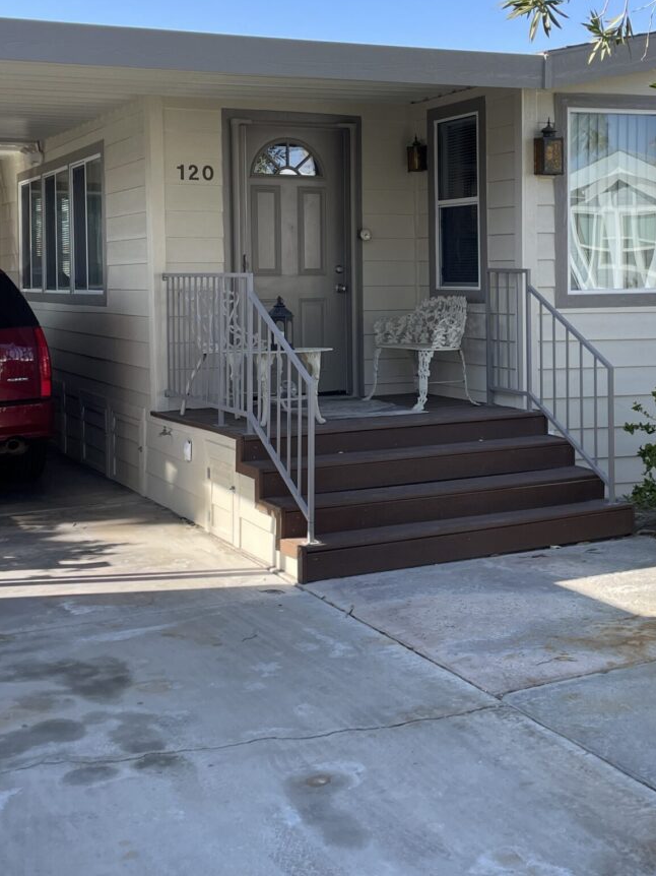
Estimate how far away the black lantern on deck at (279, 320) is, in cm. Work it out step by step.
Endpoints: (279, 296), (290, 344)
Physical span ≈ 33.1 cm
Apparent span = √((290 − 279)² + (344 − 296)²) = 49 px
Focal length ≈ 1180 px
Depth = focal length × physical span ÷ apparent span = 1180 × 33.1 ÷ 49 = 797.1 cm
